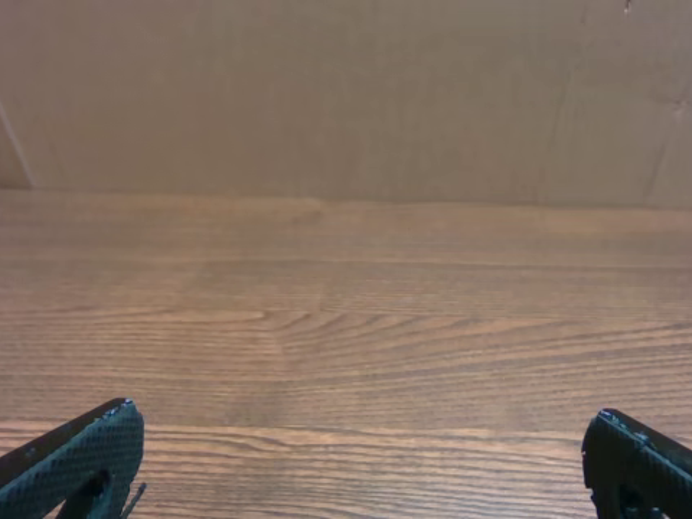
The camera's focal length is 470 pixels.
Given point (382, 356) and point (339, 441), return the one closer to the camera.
Should be point (339, 441).
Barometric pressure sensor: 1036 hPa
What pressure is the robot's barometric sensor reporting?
1036 hPa
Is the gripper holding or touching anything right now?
No, it's empty.
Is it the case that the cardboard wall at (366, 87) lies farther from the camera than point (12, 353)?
yes
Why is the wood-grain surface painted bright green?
It isn't green; it's brown.
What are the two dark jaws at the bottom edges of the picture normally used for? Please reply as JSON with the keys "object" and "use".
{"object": "gripper jaws", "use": "grasping and holding objects"}
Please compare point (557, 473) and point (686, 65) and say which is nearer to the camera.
Point (557, 473), it seems.
